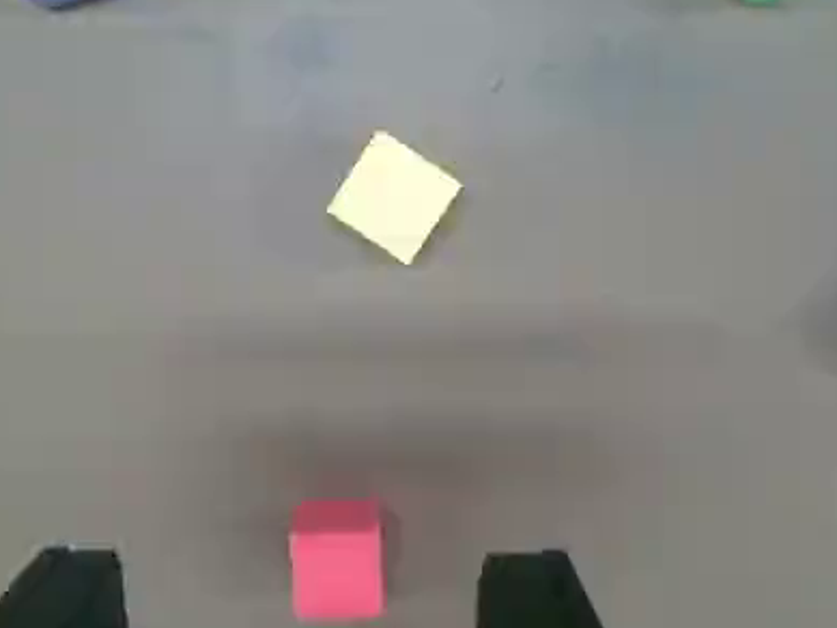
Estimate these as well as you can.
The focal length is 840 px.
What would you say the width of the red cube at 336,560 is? 6 cm
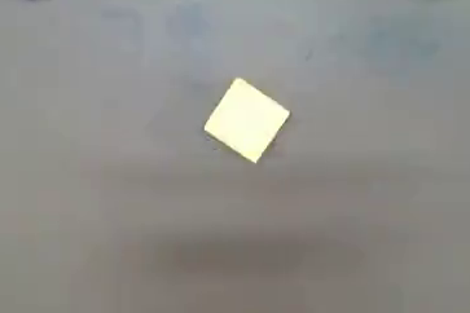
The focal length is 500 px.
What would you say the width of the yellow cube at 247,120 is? 6 cm
